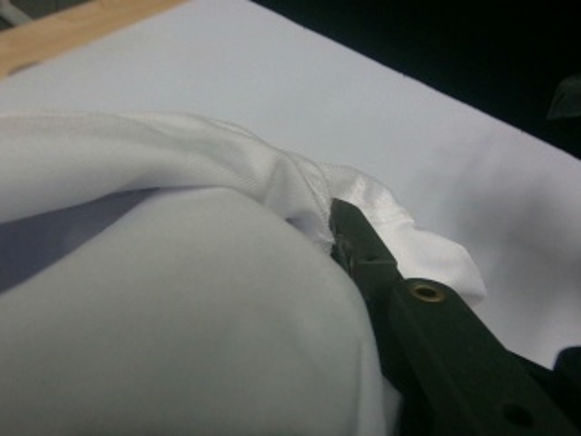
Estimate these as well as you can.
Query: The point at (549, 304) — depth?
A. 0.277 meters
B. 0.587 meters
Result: A
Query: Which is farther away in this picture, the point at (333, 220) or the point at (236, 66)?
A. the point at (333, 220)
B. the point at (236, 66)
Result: B
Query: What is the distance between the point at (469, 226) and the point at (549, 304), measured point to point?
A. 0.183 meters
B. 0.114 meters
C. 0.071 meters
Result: C
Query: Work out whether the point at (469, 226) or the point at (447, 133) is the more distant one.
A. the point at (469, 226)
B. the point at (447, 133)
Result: B
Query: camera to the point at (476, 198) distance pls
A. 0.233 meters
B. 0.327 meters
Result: B
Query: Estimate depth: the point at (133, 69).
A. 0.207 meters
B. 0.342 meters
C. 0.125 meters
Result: B
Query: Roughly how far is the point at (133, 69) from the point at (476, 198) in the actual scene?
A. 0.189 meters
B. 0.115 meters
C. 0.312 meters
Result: C
